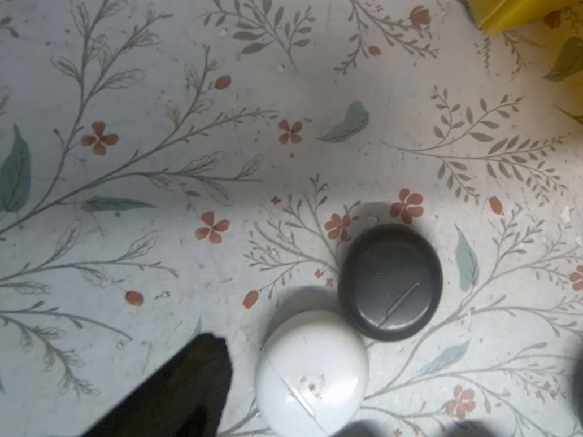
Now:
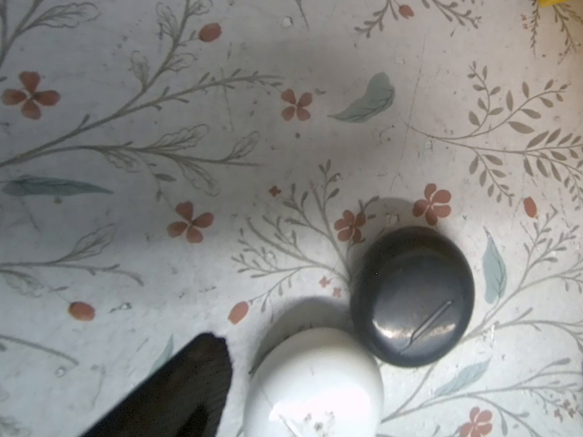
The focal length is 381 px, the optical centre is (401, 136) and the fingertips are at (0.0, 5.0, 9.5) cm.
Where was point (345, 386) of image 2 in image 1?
[333, 354]
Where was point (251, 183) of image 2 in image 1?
[257, 194]
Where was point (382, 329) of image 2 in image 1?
[362, 307]
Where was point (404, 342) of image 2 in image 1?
[380, 318]
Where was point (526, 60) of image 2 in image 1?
[482, 80]
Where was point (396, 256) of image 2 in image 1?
[370, 246]
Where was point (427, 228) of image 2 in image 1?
[402, 225]
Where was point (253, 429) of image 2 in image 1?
[261, 389]
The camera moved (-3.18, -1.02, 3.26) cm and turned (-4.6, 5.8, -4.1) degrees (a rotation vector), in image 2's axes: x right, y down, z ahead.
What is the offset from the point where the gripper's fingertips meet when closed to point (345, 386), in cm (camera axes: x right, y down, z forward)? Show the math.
In image 1: (333, 354)
Lens distortion: small
Corrected for the turn = (333, 354) rotated by (4.6, -5.8, 4.1) degrees = (282, 313)
Shift in y = 313 − 386 = -73 px
Pixels from centre = 313 − 136 = 177 px
Depth = (focal length × move down − pixels from centre × move ahead) / shift = (381 × (-1.02) − 177 × 3.26) / (-73) = (-388.62 − 577.02) / (-73) = -965.64 / (-73) = 13.2 cm
Right of the camera ≈ -1.9 cm
Down from the camera ≈ 8.1 cm
Offset = (right, down, depth) − fingertips = (-1.9, 8.1, 13.2) − (0.0, 5.0, 9.5) = (-1.9, 3.1, 3.7) cm
Between the fingers? no
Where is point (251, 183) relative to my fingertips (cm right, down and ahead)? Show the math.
In image 1: (257, 194)
Lens distortion: small
Corrected for the turn = (257, 194) rotated by (4.6, -5.8, 4.1) degrees = (210, 153)
Shift in x = 210 − 251 = -41 px
Pixels from centre = 210 − 401 = -191 px
Depth = (focal length × move right − pixels from centre × move ahead) / shift = (381 × (-3.18) − (-191) × 3.26) / (-41) = (-1211.58 − (-622.66)) / (-41) = -588.92 / (-41) = 14.4 cm
Right of the camera = (x − centre x) × depth / focal length = (251 − 401) × 14.4 / 381 = -5.7 cm
Down from the camera = (y − centre y) × depth / focal length = (183 − 136) × 14.4 / 381 = 1.8 cm
Offset = (right, down, depth) − fingertips = (-5.7, 1.8, 14.4) − (0.0, 5.0, 9.5) = (-5.7, -3.2, 4.9) cm
Between the fingers? no
